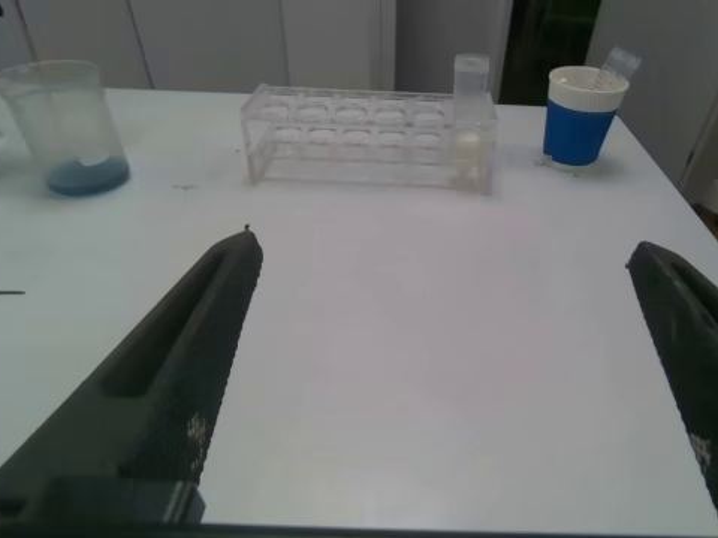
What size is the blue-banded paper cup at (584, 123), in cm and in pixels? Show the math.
Actual size ≈ 10.1 cm
Endpoints: (581, 164), (589, 68)
Apparent size = √((589 - 581)² + (164 - 68)²) = 96 px
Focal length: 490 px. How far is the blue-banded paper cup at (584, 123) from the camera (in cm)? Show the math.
Distance = focal length · actual size / apparent size = 490 · 10.1 / 96 = 51.6 cm
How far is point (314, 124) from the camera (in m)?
0.45
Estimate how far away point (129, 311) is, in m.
0.34
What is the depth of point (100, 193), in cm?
46.1
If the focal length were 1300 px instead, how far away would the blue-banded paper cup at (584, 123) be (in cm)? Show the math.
Distance = focal length · actual size / apparent size = 1300 · 10.1 / 96 = 136.8 cm
